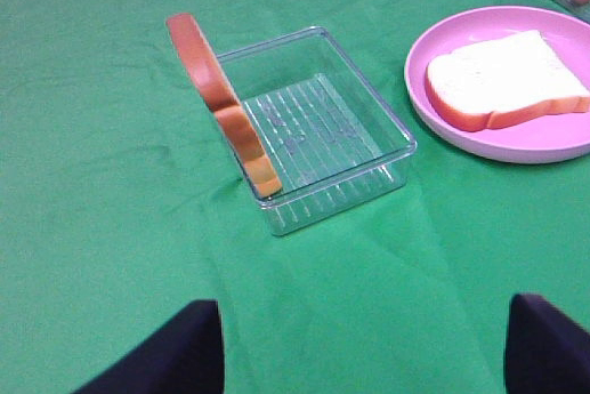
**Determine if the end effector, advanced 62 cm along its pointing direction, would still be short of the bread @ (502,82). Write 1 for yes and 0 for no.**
0

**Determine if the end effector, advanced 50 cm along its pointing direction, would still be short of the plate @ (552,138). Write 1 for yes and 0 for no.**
0

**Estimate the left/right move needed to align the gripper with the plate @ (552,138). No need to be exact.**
My estimate is 17 cm to the right.

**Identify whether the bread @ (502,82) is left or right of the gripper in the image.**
Hmm, right.

